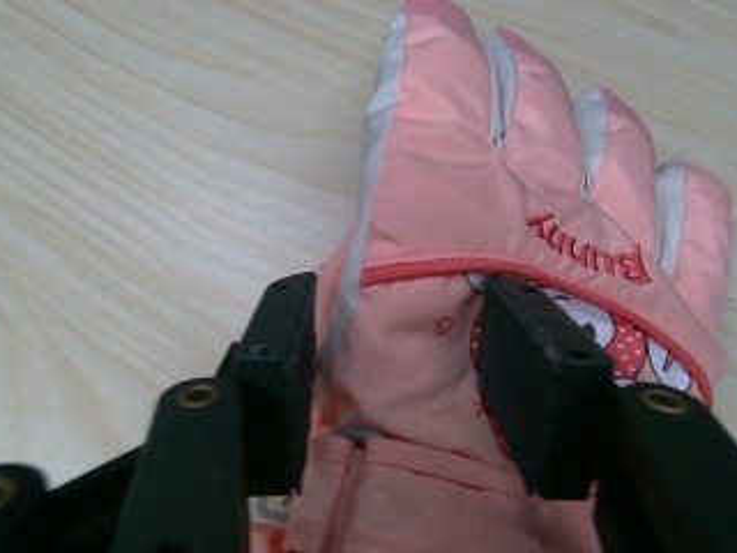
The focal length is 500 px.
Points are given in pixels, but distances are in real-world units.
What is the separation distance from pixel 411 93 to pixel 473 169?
0.074ft

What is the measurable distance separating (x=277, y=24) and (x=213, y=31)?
0.026 m

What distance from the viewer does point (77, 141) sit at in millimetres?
174

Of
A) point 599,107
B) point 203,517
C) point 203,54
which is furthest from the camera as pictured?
point 203,54

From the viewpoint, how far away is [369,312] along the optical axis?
9.1cm

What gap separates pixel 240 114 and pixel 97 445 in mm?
120

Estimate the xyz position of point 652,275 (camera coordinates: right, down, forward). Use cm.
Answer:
(5.9, 0.0, 10.5)

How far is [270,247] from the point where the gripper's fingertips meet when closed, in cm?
6.1

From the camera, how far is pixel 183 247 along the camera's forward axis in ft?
0.519

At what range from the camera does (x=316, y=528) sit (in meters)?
0.079

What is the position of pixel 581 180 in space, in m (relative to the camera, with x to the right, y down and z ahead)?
(0.050, -0.022, 0.118)

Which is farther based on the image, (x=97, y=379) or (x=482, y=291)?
(x=97, y=379)

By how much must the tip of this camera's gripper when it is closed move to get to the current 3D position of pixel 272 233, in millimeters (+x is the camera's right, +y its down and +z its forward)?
(-36, -20, 49)

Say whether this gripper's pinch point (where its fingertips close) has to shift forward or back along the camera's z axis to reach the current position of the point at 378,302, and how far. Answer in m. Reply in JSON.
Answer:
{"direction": "back", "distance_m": 0.022}

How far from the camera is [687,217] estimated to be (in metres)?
0.131

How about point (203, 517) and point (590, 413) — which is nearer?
point (203, 517)

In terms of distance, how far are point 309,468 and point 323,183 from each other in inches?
4.23

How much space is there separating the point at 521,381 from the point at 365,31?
0.561ft

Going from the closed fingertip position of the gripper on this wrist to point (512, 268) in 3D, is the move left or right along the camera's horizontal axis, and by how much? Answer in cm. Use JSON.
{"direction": "right", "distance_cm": 2.3}

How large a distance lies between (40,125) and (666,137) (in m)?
0.226

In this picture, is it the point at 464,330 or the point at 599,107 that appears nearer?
the point at 464,330

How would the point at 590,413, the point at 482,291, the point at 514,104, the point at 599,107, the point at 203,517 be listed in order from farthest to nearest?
the point at 599,107 > the point at 514,104 > the point at 482,291 > the point at 590,413 > the point at 203,517

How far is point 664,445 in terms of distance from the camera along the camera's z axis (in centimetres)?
5.8

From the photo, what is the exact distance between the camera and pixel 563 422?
0.070 m

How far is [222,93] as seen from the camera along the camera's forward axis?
0.609ft

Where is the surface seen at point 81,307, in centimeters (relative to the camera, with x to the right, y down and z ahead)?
(-8.7, 0.9, 14.8)

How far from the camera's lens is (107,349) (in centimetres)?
14.3
